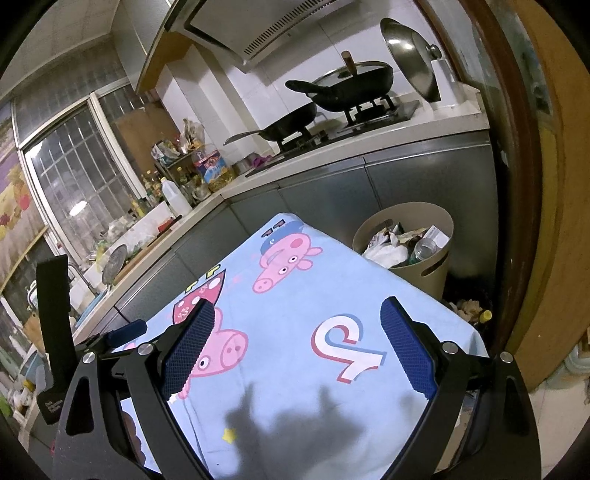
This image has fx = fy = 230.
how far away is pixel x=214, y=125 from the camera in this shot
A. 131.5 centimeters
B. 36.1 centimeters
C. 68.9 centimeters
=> A
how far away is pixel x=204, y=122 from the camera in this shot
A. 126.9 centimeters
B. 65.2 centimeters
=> A
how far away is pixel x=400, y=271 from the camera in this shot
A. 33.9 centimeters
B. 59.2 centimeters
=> A
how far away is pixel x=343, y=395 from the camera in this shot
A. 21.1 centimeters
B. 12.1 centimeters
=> A
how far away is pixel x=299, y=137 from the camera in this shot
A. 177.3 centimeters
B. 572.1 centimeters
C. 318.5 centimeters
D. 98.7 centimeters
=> D
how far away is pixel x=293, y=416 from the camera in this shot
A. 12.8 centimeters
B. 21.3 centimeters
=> B
